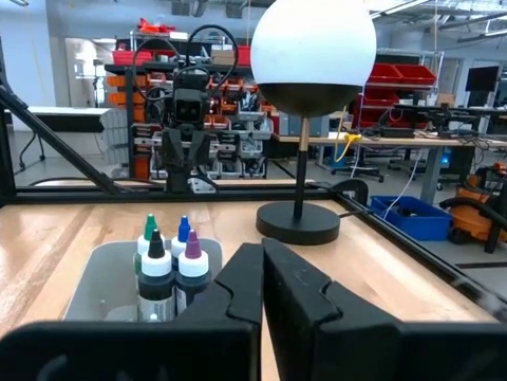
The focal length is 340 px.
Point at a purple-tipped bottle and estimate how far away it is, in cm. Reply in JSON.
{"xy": [194, 275], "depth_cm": 30.7}
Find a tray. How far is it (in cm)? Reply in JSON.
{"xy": [105, 295], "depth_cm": 36.2}
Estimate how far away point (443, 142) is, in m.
2.553
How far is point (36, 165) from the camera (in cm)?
406.6
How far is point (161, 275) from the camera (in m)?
0.307
